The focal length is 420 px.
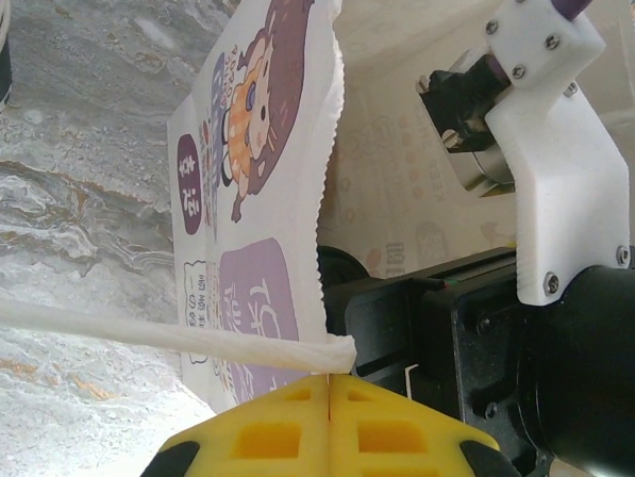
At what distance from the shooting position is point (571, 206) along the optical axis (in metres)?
0.117

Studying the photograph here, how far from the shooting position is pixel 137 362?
0.309 meters

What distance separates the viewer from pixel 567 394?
10.4cm

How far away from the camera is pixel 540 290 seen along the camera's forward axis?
0.110 metres

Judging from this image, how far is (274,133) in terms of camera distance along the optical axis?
0.134 metres

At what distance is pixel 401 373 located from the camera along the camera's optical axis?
111mm

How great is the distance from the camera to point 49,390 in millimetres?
281

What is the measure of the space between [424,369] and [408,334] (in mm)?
10

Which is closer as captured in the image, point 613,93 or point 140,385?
point 613,93

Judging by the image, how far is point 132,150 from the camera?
1.051ft

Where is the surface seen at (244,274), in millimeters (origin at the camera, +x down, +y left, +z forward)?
(13, 27, 153)

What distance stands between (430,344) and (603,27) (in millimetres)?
159

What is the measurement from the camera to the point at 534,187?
112mm

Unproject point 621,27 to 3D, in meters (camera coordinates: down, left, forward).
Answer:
(-0.085, -0.122, 0.166)

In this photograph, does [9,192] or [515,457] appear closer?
[515,457]

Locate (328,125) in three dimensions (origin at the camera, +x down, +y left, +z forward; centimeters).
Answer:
(-2.9, -0.3, 10.6)

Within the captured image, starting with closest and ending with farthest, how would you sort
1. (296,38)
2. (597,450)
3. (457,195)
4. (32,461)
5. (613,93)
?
1. (597,450)
2. (296,38)
3. (613,93)
4. (457,195)
5. (32,461)

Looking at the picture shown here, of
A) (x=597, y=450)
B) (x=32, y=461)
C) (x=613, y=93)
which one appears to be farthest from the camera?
(x=32, y=461)

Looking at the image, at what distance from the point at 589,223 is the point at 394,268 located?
17.2 centimetres

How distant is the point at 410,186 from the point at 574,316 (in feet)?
0.597

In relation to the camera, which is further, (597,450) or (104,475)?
(104,475)

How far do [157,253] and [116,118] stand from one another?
4.22 inches
